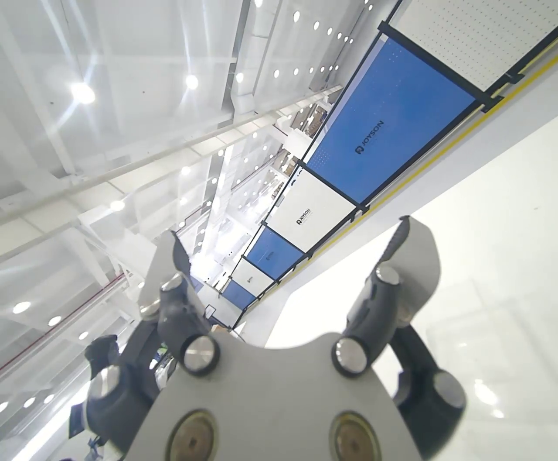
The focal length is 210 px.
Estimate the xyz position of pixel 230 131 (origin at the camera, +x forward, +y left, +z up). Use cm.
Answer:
(457.7, 118.0, 210.5)

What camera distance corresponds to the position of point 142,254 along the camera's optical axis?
501.5 centimetres

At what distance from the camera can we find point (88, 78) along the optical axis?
214.4 cm

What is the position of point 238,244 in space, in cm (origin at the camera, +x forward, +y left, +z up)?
(602.2, 129.5, -70.0)

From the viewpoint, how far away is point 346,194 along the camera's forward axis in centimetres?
256.5

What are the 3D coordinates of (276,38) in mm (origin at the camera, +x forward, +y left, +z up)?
(3651, 96, 3415)

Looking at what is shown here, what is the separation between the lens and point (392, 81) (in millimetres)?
1750

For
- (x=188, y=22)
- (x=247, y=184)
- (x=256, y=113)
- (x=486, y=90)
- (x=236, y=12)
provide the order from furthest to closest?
(x=247, y=184) > (x=256, y=113) > (x=236, y=12) > (x=188, y=22) > (x=486, y=90)

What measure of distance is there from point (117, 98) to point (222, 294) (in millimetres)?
4374

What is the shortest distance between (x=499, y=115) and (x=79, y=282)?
6869mm

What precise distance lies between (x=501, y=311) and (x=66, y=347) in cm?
701.9

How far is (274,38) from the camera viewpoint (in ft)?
11.842

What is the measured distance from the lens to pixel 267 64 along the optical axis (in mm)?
4009

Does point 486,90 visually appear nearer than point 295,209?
Yes

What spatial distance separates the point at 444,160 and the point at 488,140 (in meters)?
0.318

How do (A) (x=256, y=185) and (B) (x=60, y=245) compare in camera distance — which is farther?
(A) (x=256, y=185)

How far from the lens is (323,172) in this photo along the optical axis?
2521 mm

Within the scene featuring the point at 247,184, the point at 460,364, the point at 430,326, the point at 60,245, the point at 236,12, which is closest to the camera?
the point at 460,364

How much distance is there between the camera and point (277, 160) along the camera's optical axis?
18.798ft

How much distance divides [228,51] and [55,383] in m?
7.422

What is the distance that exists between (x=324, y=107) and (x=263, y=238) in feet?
15.115

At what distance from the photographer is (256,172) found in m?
5.741

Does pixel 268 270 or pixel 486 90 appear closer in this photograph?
pixel 486 90
